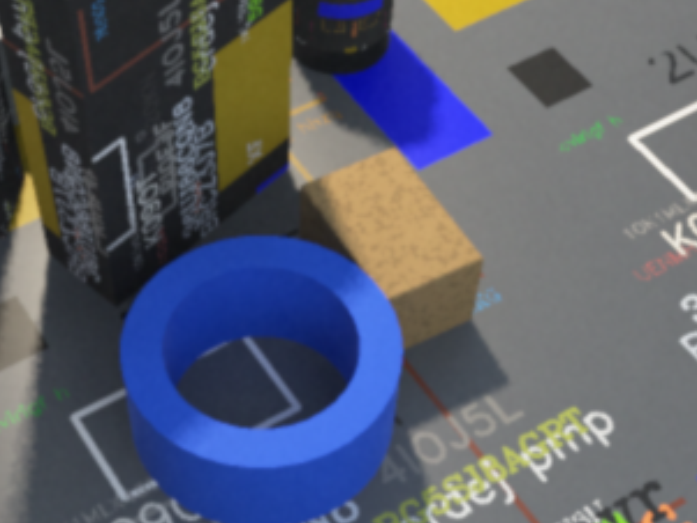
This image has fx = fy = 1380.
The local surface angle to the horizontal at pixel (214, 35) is 90 degrees.
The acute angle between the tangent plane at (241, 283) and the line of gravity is 0 degrees.
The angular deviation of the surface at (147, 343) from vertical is 90 degrees.
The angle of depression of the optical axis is 52 degrees.
